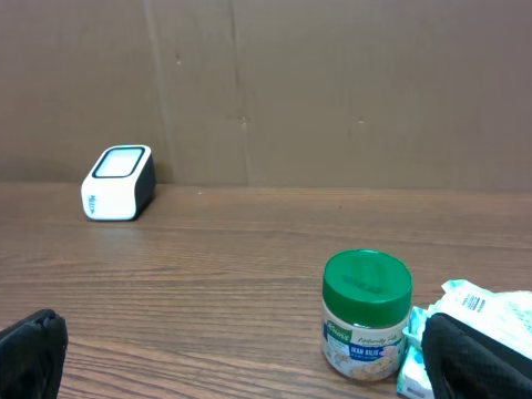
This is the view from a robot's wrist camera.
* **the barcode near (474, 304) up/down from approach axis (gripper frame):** down 0.110 meters
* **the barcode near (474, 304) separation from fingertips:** 0.240 meters
